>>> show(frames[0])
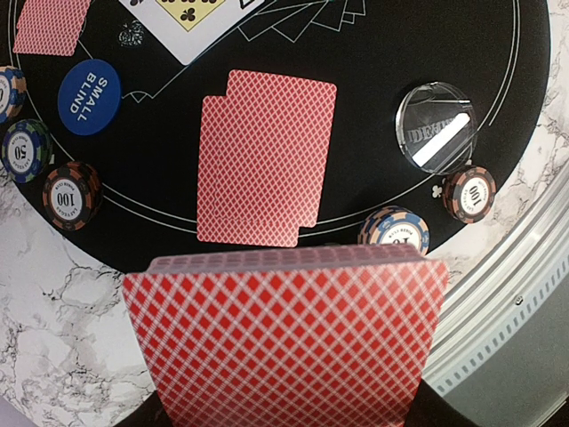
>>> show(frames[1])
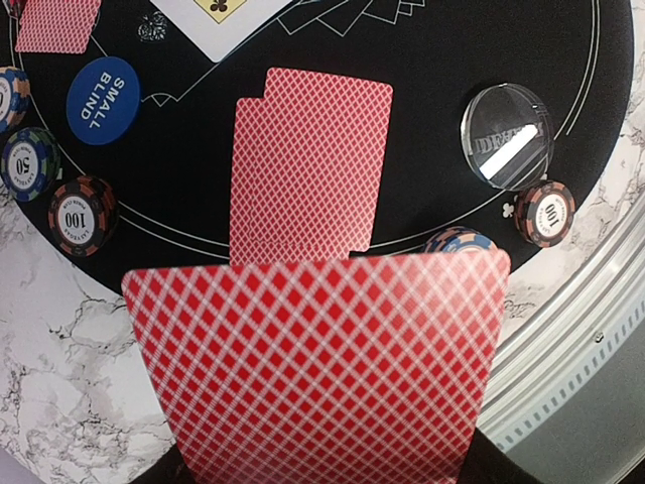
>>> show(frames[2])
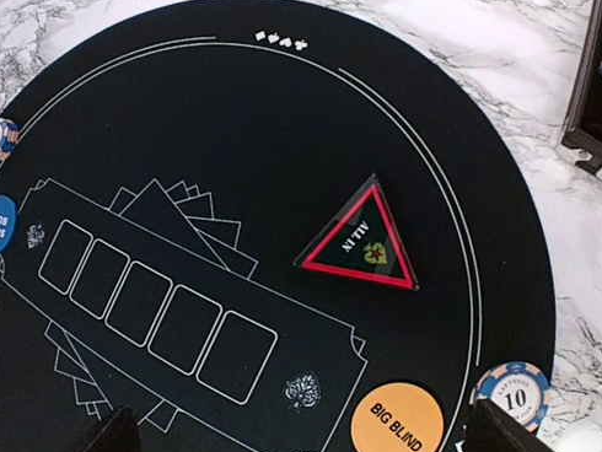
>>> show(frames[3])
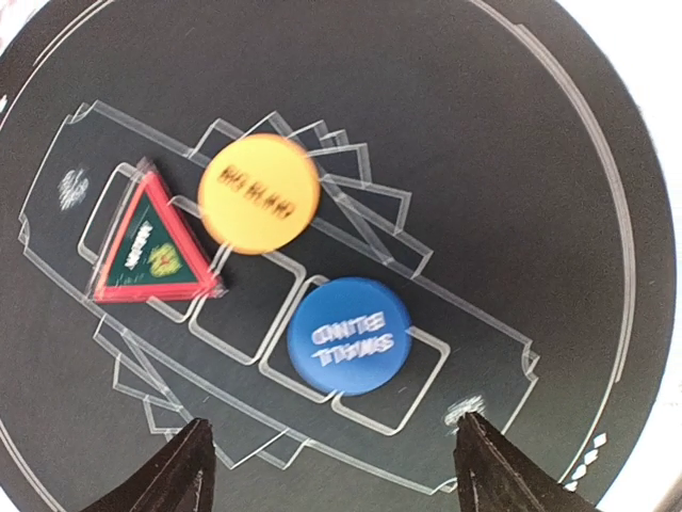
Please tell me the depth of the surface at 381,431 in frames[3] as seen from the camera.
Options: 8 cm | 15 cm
15 cm
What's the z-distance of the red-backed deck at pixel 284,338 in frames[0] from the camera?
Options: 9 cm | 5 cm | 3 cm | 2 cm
5 cm
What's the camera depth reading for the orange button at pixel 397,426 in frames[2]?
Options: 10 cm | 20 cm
20 cm
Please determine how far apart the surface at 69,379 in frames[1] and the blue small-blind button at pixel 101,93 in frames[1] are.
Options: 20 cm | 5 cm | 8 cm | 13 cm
20 cm
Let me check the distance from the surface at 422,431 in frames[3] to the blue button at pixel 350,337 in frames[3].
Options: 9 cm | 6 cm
6 cm
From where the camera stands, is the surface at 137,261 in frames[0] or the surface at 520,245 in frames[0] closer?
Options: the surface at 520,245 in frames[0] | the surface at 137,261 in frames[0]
the surface at 137,261 in frames[0]
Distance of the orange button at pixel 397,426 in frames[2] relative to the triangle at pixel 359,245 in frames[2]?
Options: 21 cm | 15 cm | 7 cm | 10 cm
10 cm
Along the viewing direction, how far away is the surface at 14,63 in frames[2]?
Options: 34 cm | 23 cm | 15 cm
34 cm
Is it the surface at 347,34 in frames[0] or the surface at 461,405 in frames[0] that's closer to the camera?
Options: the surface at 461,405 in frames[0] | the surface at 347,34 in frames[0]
the surface at 347,34 in frames[0]
